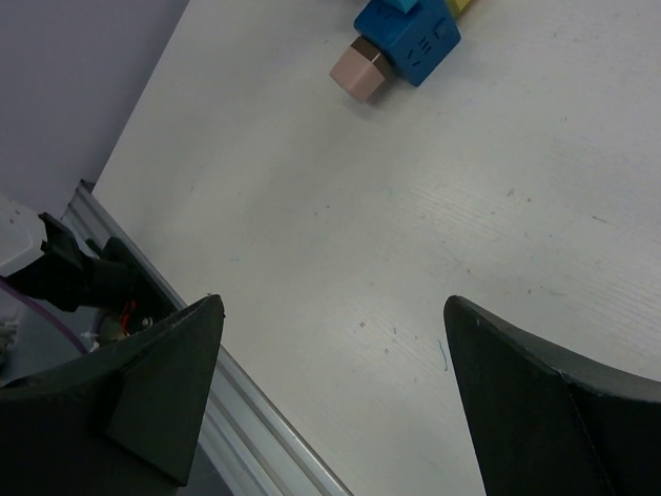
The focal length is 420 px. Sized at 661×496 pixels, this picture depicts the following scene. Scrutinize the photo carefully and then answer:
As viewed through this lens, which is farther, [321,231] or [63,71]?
[63,71]

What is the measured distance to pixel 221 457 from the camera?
40.6 cm

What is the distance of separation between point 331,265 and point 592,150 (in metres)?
0.227

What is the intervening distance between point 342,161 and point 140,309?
12.96 inches

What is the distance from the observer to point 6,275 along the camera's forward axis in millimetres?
424

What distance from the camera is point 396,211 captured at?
0.365m

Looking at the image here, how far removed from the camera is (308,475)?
34.8 cm

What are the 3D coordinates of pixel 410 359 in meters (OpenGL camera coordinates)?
(0.063, -0.088, -0.324)

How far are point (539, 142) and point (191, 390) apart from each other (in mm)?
300

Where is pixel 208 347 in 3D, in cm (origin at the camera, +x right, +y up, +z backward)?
(-3.9, -3.2, -13.2)

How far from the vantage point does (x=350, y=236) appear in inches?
15.20

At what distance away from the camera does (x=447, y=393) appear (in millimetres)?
302

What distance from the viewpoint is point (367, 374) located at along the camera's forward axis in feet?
1.124

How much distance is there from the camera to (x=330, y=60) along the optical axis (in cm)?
46.0

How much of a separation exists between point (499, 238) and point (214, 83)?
45.6 cm

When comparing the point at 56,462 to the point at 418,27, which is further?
the point at 418,27

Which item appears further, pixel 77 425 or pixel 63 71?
pixel 63 71

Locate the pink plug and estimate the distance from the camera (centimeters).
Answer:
(359, 71), 36.4 centimeters

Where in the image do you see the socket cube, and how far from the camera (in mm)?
(410, 45), 350 mm
